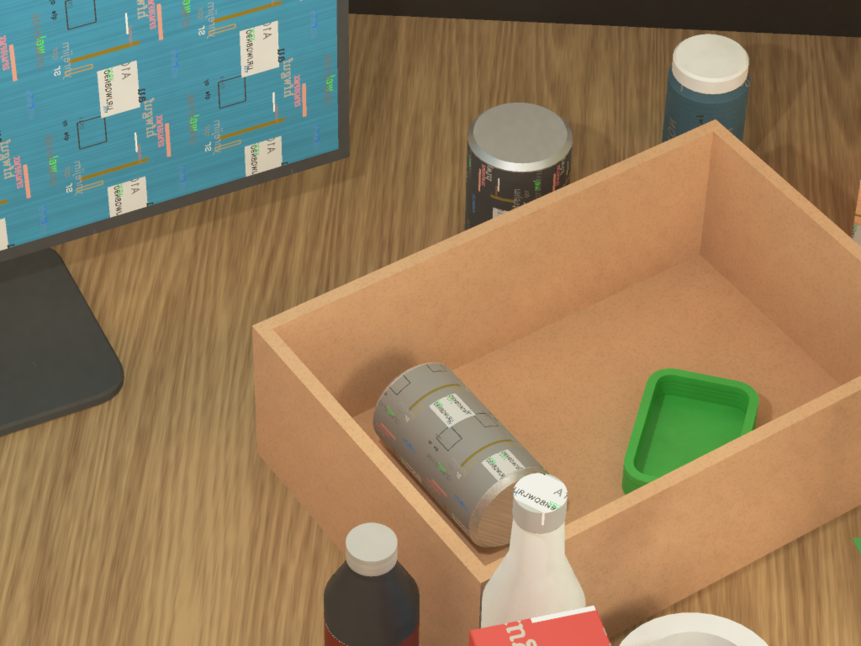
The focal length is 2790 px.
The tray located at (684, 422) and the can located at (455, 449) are nineteen centimetres apart.
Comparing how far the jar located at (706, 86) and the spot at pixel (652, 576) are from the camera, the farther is the jar located at (706, 86).
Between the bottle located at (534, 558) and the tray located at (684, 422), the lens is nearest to the bottle.
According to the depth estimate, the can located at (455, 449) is one hundred eighty centimetres from the camera.
